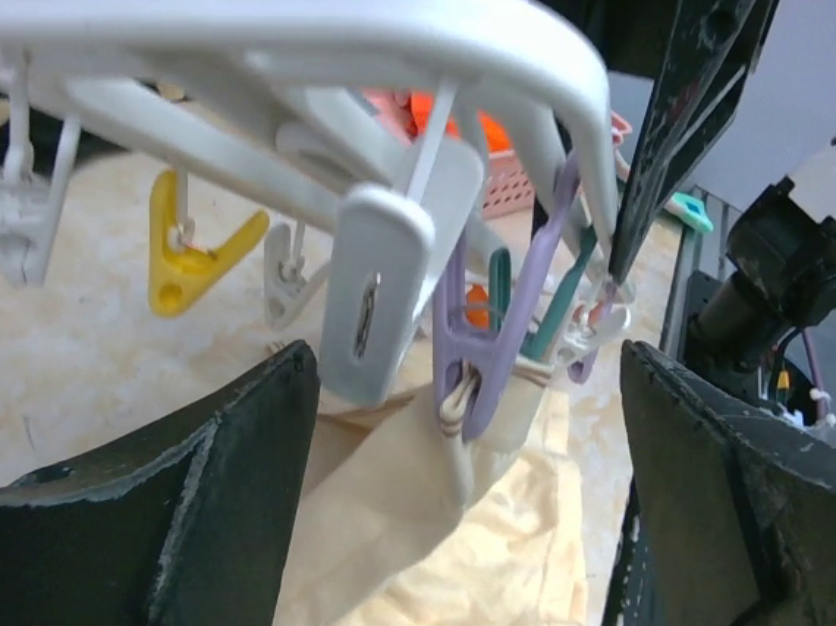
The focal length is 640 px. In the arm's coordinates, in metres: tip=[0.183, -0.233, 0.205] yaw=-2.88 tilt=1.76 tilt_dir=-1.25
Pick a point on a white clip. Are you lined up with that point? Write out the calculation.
White clip: pixel (282, 260)
Going straight down, the gripper lands at: (468, 356)
Gap right in the picture ~ -0.057 m
Gap up in the picture ~ 0.103 m
Picture right, in the arm's axes = (cos(yaw), sin(yaw)) = (cos(-2.88), sin(-2.88)) = (-0.966, -0.259)
Picture up, in the arm's axes = (-sin(yaw), cos(yaw)) = (0.259, -0.966)
Move = gap right * picture right + gap up * picture up = -0.057 * (-0.966, -0.259) + 0.103 * (0.259, -0.966) = (0.082, -0.085) m
Goal = tip + move = (0.183, -0.233) + (0.082, -0.085) = (0.265, -0.318) m
Distance to move = sqrt(0.082**2 + (-0.085)**2) = 0.118 m
Lined up (within 0.02 m)? 0.118 >= 0.02, so no
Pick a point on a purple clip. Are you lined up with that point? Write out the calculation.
Purple clip: pixel (490, 348)
Going straight down, the gripper lands at: (468, 356)
Gap right in the picture ~ 0.008 m
Gap up in the picture ~ 0.009 m
Picture right, in the arm's axes = (cos(yaw), sin(yaw)) = (cos(-2.88), sin(-2.88)) = (-0.966, -0.259)
Picture up, in the arm's axes = (-sin(yaw), cos(yaw)) = (0.259, -0.966)
Move = gap right * picture right + gap up * picture up = 0.008 * (-0.966, -0.259) + 0.009 * (0.259, -0.966) = (-0.005, -0.011) m
Goal = tip + move = (0.183, -0.233) + (-0.005, -0.011) = (0.178, -0.244) m
Distance to move = sqrt((-0.005)**2 + (-0.011)**2) = 0.012 m
Lined up (within 0.02 m)? 0.012 < 0.02, so yes
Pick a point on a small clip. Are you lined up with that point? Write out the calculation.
Small clip: pixel (187, 267)
Going straight down, the gripper lands at: (468, 356)
Gap right in the picture ~ -0.081 m
Gap up in the picture ~ 0.057 m
Picture right, in the arm's axes = (cos(yaw), sin(yaw)) = (cos(-2.88), sin(-2.88)) = (-0.966, -0.259)
Picture up, in the arm's axes = (-sin(yaw), cos(yaw)) = (0.259, -0.966)
Move = gap right * picture right + gap up * picture up = -0.081 * (-0.966, -0.259) + 0.057 * (0.259, -0.966) = (0.093, -0.034) m
Goal = tip + move = (0.183, -0.233) + (0.093, -0.034) = (0.276, -0.267) m
Distance to move = sqrt(0.093**2 + (-0.034)**2) = 0.099 m
Lined up (within 0.02 m)? 0.099 >= 0.02, so no
